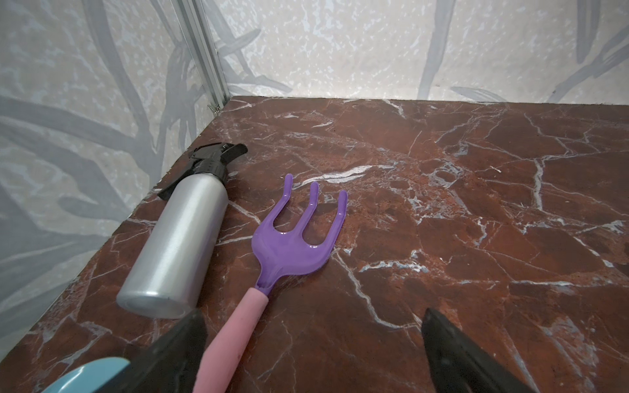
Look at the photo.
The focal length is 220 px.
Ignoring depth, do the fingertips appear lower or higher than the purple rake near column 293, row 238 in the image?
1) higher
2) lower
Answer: 2
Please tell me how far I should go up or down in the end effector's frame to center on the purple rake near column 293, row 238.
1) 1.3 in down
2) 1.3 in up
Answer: 1
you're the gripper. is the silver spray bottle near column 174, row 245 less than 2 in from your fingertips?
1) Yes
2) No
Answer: 2
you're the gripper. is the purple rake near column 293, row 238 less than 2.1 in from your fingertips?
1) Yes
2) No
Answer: 2
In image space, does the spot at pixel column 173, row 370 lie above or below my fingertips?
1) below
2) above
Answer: 1
